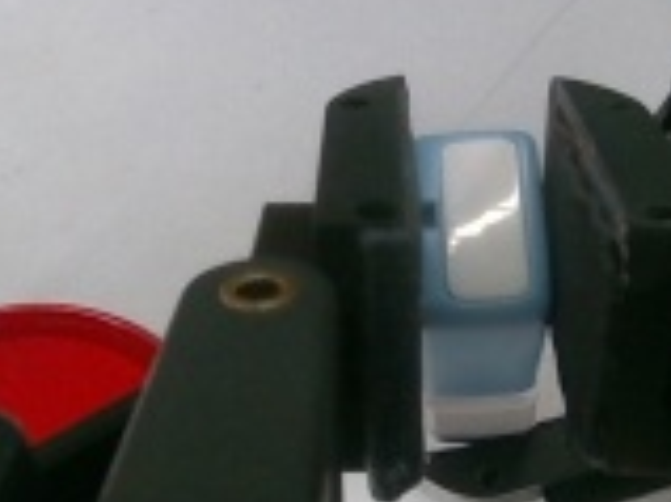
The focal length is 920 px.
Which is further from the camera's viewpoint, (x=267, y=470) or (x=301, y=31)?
(x=301, y=31)

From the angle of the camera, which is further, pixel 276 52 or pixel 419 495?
pixel 276 52

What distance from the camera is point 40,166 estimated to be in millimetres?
262

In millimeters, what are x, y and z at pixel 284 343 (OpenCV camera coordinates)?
(-4, 7, 73)

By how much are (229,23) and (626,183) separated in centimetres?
25.9

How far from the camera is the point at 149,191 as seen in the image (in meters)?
0.263

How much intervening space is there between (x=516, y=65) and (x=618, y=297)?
27.4 cm

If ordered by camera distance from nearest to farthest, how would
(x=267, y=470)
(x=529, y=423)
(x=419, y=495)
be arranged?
(x=267, y=470)
(x=529, y=423)
(x=419, y=495)

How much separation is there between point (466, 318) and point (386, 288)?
0.057 ft

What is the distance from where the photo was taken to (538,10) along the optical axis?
1.218 feet

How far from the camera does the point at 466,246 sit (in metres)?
0.099

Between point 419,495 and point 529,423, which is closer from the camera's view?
point 529,423

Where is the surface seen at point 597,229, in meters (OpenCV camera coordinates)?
(0.026, -0.002, 0.088)

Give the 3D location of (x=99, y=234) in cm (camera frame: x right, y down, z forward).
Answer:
(-6.2, -0.5, 24.9)

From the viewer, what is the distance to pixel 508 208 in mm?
101

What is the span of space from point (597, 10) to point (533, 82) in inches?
2.77

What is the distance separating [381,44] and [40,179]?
136mm

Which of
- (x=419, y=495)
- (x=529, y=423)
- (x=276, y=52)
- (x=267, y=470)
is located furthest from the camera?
(x=276, y=52)

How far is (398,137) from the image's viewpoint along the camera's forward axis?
10.0 cm

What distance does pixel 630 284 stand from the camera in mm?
82

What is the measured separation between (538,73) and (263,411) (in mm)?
297

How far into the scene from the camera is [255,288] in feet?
0.268

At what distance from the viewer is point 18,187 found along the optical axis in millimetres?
256
